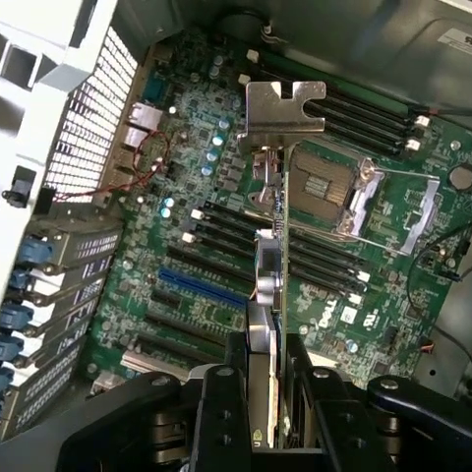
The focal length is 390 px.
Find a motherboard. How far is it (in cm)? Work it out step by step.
Position in the image: (174, 314)
Edges: (119, 192), (439, 311)
Size in the image = √((439 - 119)² + (311 - 192)²) = 341 px
Real size ≈ 29.4 cm
Depth = focal length × real size / size in the image = 390 × 29.4 / 341 = 33.6 cm
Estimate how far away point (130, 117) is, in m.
0.297
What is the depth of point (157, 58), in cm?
30.0
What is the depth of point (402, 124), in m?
0.322
